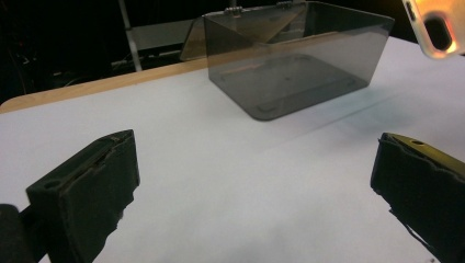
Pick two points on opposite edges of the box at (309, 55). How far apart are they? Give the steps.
Physical size: about 25.8 cm
Edges: (208, 71), (384, 45)
Size in the image = sqrt((384 - 208)^2 + (71 - 45)^2) = 178 px
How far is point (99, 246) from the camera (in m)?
0.066
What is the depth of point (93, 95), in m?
0.356
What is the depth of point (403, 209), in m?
0.070
